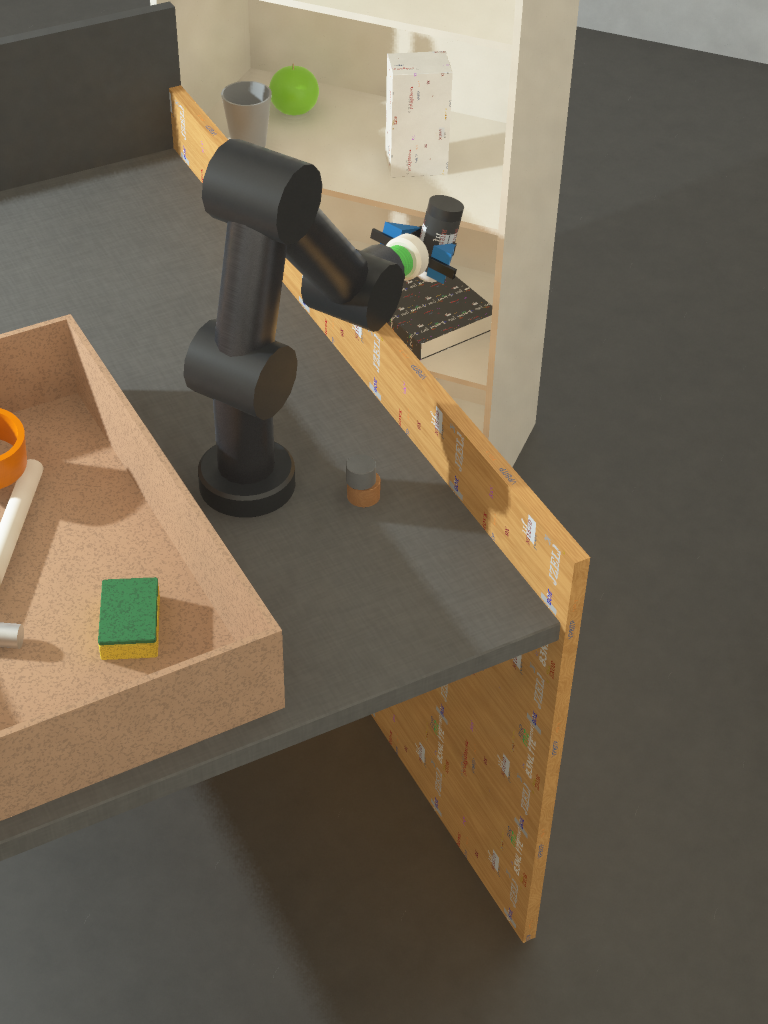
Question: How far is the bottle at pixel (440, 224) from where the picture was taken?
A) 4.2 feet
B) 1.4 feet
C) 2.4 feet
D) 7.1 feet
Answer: D)

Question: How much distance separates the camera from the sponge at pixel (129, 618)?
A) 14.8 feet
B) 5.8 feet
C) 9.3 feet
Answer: B)

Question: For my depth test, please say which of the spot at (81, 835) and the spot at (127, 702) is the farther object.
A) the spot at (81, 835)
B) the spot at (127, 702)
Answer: A)

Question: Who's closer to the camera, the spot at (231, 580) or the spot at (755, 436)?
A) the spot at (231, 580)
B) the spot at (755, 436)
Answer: A)

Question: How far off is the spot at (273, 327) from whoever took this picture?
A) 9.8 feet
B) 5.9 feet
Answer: B)

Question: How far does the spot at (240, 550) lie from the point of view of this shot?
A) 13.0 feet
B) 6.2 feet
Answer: B)

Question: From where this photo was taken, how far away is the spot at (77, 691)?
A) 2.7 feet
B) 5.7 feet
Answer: B)

